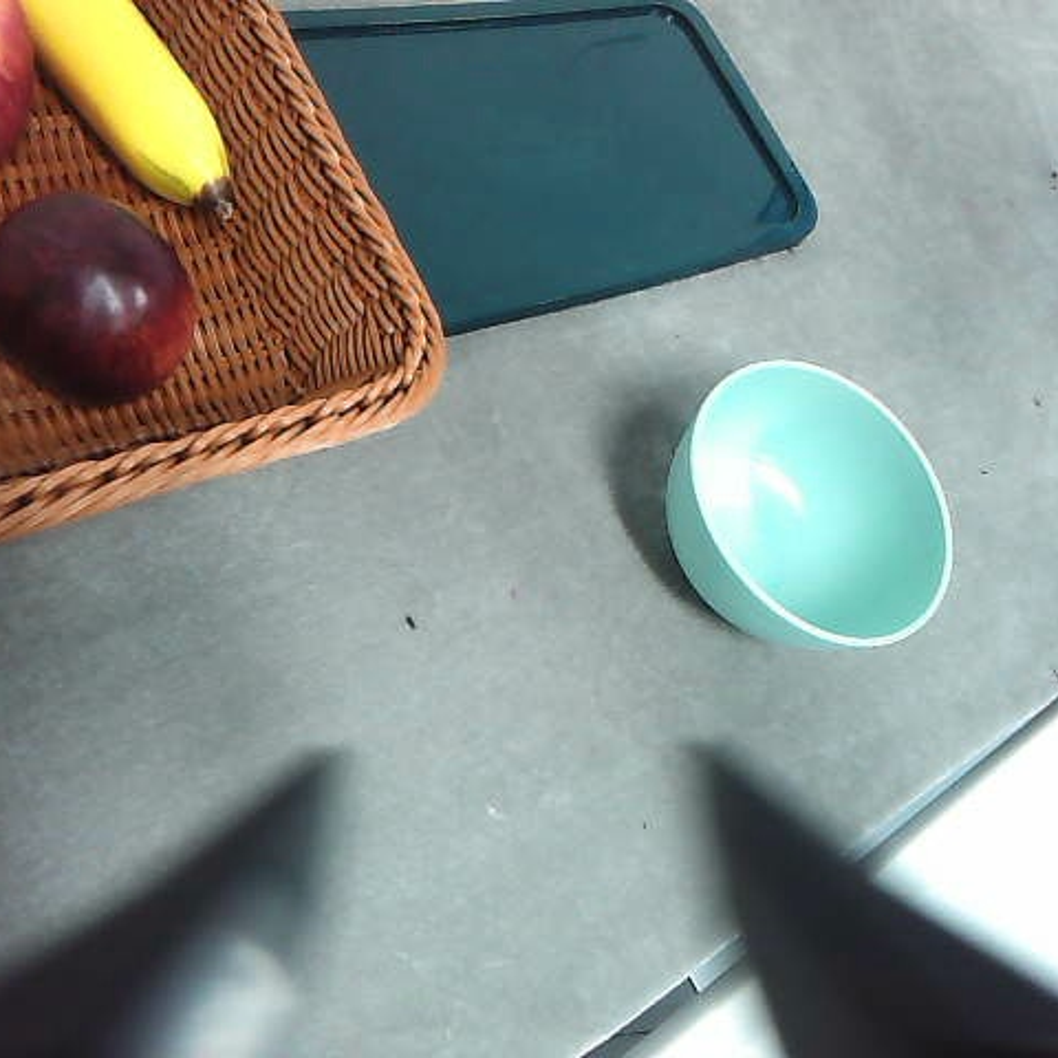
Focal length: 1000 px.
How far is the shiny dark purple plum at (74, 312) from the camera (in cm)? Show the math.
Actual size ≈ 5.8 cm
Edges: (25, 371), (149, 225)
Size in pixels = √((149 - 25)² + (371 - 225)²) = 192 px
Distance from the camera = focal length · actual size / size in pixels = 1000 · 5.8 / 192 = 30.2 cm
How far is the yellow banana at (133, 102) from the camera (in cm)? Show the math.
Actual size ≈ 3.7 cm
Edges: (96, 131), (180, 67)
Size in pixels = √((180 - 96)² + (131 - 67)²) = 106 px
Distance from the camera = focal length · actual size / size in pixels = 1000 · 3.7 / 106 = 34.9 cm
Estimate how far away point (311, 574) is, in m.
0.352
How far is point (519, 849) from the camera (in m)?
0.344
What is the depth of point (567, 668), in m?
0.378
